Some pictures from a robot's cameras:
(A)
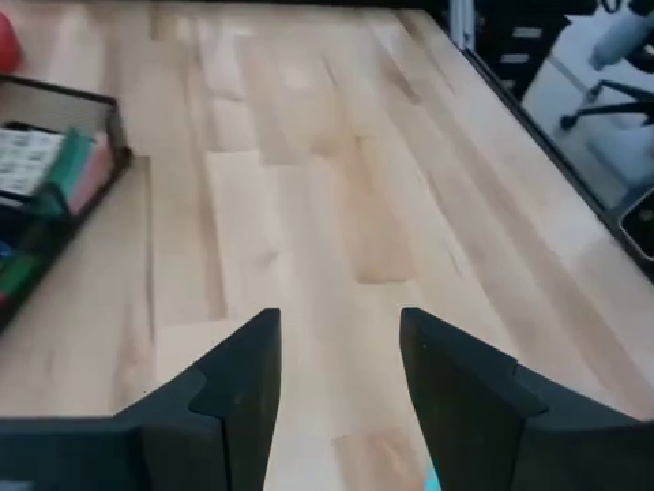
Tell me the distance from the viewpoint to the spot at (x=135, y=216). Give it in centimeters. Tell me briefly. That's 31.8 centimeters.
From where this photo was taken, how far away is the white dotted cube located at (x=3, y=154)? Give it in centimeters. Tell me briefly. The camera is 29.1 centimeters from the white dotted cube located at (x=3, y=154).
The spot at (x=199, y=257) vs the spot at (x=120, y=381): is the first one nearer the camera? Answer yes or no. No
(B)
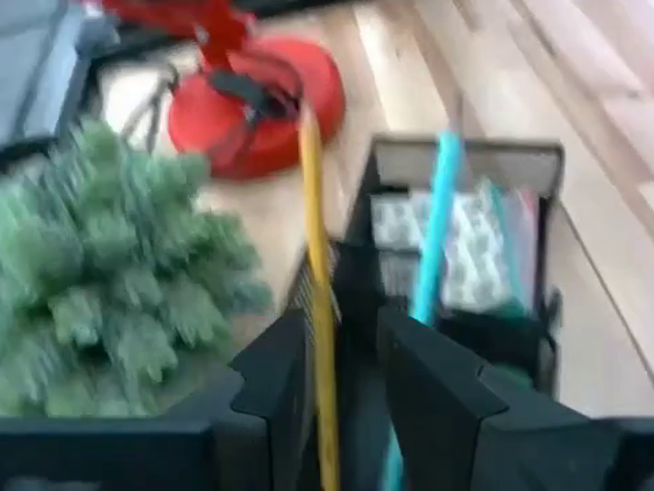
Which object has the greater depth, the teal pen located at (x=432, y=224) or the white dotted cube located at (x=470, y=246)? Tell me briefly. It's the white dotted cube.
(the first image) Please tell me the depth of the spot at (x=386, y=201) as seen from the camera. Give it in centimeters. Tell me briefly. Around 37.8 centimeters.
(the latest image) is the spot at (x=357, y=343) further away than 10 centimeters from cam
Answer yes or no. Yes
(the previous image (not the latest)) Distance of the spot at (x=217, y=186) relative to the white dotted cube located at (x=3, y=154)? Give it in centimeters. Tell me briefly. I get 15.1 centimeters.
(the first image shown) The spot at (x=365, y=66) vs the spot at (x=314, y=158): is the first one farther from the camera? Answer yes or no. Yes
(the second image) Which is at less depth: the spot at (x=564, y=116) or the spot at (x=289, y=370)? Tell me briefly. The spot at (x=289, y=370), it seems.
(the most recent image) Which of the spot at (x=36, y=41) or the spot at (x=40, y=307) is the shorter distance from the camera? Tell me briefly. The spot at (x=40, y=307), by the look of it.
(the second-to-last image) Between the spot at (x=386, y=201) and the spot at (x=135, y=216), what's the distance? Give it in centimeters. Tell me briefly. About 20.1 centimeters.
